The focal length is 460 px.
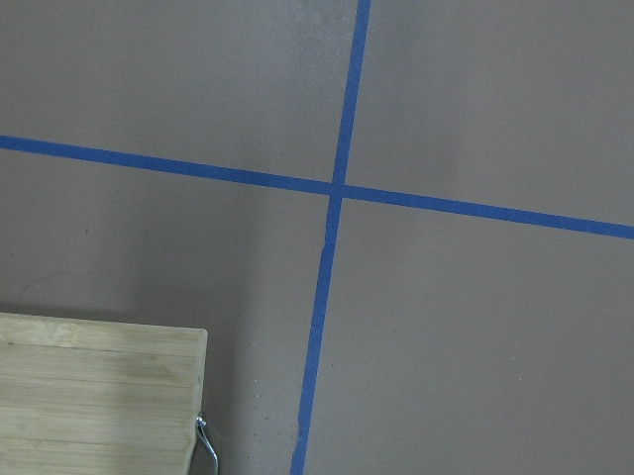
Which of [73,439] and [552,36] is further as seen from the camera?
[552,36]

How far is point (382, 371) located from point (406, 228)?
0.383 ft

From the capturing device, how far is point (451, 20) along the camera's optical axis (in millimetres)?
376

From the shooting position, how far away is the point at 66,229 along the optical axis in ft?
1.164

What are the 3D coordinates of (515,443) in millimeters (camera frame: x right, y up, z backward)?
(161, -169, -369)

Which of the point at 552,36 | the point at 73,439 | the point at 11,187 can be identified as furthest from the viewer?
the point at 552,36

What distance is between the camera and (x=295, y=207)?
36.5cm

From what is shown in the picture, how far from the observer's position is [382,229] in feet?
1.208

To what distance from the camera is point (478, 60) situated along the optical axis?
1.234 feet

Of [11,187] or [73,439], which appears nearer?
[73,439]

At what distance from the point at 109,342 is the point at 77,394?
0.142 feet

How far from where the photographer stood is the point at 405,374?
36.6 cm

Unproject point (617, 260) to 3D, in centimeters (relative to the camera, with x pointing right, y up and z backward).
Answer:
(24.9, -2.1, -37.8)

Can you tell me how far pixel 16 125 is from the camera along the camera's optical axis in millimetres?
355

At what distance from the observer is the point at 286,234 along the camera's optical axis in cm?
36.4

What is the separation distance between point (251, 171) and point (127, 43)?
0.141 metres

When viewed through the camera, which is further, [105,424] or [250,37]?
[250,37]

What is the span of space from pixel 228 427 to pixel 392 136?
0.265 metres

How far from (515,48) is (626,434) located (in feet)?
1.091

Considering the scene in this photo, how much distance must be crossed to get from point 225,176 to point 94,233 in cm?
11.0

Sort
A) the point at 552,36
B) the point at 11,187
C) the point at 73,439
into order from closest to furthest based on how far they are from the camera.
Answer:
the point at 73,439
the point at 11,187
the point at 552,36

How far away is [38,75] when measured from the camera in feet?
1.170

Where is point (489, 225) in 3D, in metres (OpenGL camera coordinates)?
(0.141, 0.009, -0.373)
